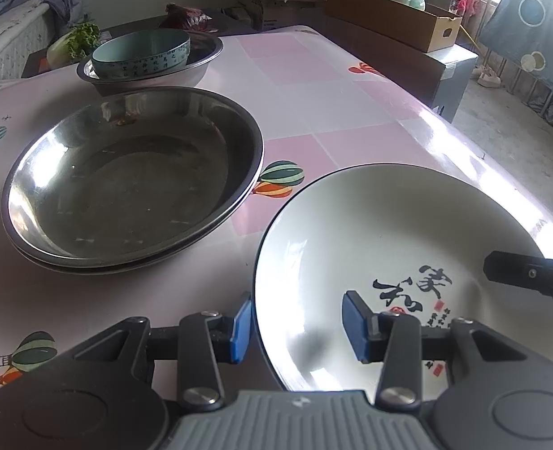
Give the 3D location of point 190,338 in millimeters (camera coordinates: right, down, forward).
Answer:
(-24, 31, 86)

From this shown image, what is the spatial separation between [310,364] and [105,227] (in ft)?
0.52

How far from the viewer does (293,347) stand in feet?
0.48

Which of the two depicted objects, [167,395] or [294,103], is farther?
[294,103]

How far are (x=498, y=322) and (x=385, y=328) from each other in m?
0.12

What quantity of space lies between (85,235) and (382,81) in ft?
1.29

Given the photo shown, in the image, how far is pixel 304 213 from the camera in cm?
18.3

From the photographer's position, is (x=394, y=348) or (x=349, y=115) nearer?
(x=394, y=348)

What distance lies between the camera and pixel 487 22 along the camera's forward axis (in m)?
1.71

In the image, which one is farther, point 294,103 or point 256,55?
point 256,55

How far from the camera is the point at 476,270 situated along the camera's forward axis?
18.4 centimetres

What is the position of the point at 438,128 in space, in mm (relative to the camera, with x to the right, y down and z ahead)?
(181, -109, 333)

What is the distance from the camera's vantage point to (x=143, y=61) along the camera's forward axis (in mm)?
278

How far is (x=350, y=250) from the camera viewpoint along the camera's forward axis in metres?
0.19

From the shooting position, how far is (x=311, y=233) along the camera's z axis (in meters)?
0.18

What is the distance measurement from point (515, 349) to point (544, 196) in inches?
58.00

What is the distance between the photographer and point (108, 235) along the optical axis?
0.666 ft

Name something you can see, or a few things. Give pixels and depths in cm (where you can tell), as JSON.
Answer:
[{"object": "cardboard box", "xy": [391, 19], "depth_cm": 80.3}, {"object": "glossy pink-and-white checked tablecloth", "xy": [342, 103], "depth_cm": 34.8}, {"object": "pale teal bowl", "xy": [142, 53]}, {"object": "plate", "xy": [405, 255], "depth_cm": 19.4}, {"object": "smaller steel bowl", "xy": [203, 62], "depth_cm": 29.7}]
